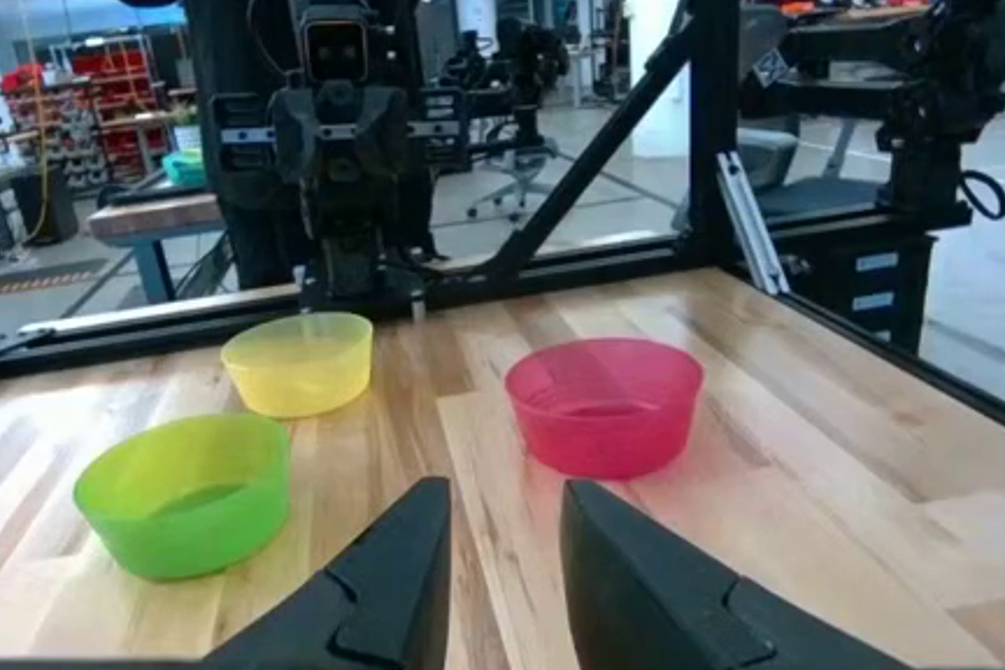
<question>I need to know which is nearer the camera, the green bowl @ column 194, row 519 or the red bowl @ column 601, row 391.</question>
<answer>the green bowl</answer>
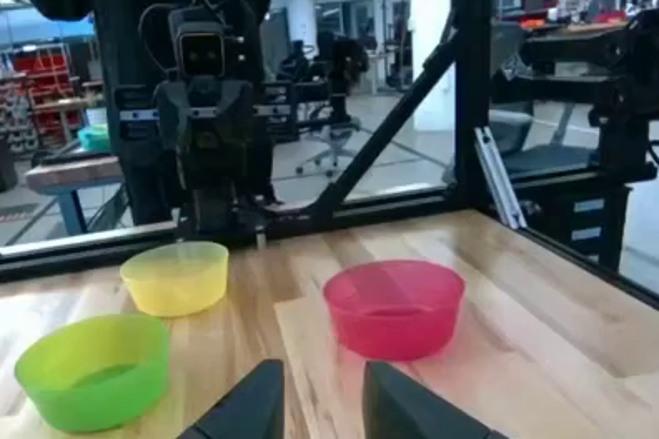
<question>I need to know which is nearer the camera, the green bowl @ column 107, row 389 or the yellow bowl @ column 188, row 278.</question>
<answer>the green bowl</answer>
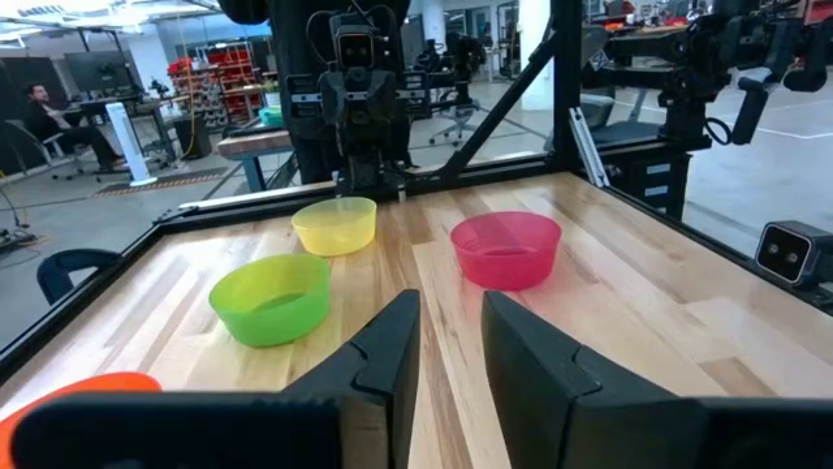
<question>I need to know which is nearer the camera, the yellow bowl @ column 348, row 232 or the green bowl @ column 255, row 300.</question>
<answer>the green bowl</answer>
